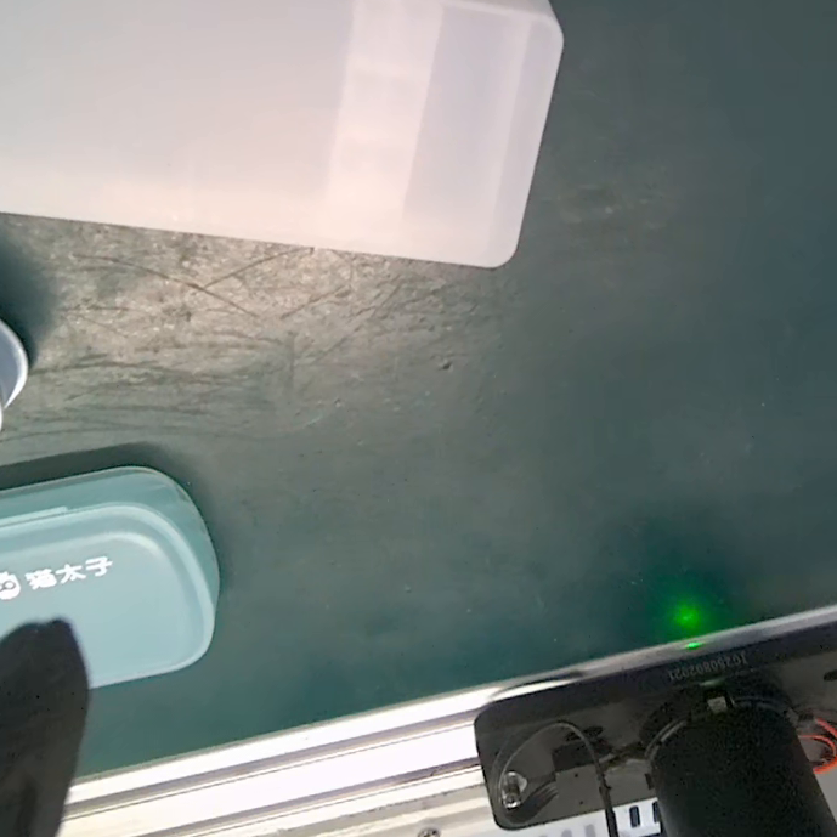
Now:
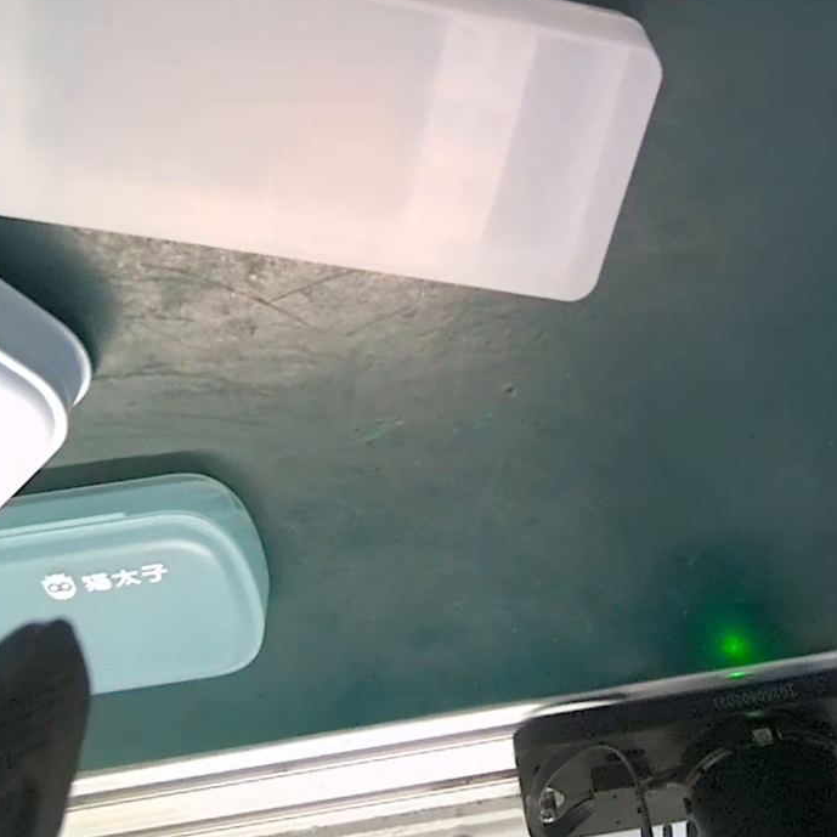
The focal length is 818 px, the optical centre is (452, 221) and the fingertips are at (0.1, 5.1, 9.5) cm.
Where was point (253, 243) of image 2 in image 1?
[178, 222]
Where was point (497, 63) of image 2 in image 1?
[406, 35]
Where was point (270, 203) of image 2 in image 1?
[192, 183]
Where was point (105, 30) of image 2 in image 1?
[20, 16]
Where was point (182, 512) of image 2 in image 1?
[126, 503]
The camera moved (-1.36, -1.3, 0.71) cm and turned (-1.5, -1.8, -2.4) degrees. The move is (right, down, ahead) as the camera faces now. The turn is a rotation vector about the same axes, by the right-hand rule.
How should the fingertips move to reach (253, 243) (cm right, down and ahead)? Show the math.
In image 1: (178, 222)
Lens distortion: small
Corrected for the turn = (178, 222) rotated by (1.5, 1.8, 2.4) degrees = (207, 190)
Shift in y = 190 - 243 = -53 px
Pixels from centre = 190 - 221 = -31 px
Depth = (focal length * move down - pixels from centre * move ahead) / shift = (818 * (-1.3) - (-31) * 0.71) / (-53) = (-1063.4 - (-22.01)) / (-53) = -1041.39 / (-53) = 19.6 cm
Right of the camera = (x - centre x) * depth / focal length = (253 - 452) * 19.6 / 818 = -4.8 cm
Down from the camera = (y - centre y) * depth / focal length = (243 - 221) * 19.6 / 818 = 0.5 cm
From the fingertips = (right, down, depth) - fingertips = (-4.8, 0.5, 19.6) - (0.1, 5.1, 9.5) = (-4.9, -4.6, 10.1) cm
Is that point where the fingertips would close? no
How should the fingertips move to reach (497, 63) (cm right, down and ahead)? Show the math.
In image 1: (406, 35)
Lens distortion: small
Corrected for the turn = (406, 35) rotated by (1.5, 1.8, 2.4) degrees = (440, 11)
Shift in x = 440 - 497 = -57 px
Pixels from centre = 440 - 452 = -12 px
Depth = (focal length * move right - pixels from centre * move ahead) / shift = (818 * (-1.36) - (-12) * 0.71) / (-57) = (-1112.48 - (-8.52)) / (-57) = -1103.96 / (-57) = 19.4 cm
Right of the camera ~ 1.1 cm
Down from the camera ~ -3.5 cm
From the fingertips = (right, down, depth) - fingertips = (1.1, -3.5, 19.4) - (0.1, 5.1, 9.5) = (1.0, -8.6, 9.9) cm
Is that point where the fingertips would close? no
